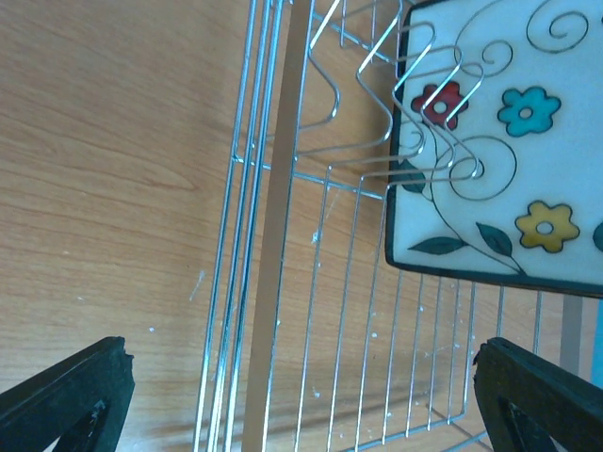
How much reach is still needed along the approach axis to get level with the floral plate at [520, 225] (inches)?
About 5.9 in
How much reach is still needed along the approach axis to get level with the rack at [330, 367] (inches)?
About 5.8 in
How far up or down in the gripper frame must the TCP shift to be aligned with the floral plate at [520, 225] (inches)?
Down by 1.1 in
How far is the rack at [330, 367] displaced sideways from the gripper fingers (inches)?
Right by 0.9 in
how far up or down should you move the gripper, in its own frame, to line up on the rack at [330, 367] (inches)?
Down by 6.0 in
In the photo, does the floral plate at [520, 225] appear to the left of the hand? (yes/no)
No
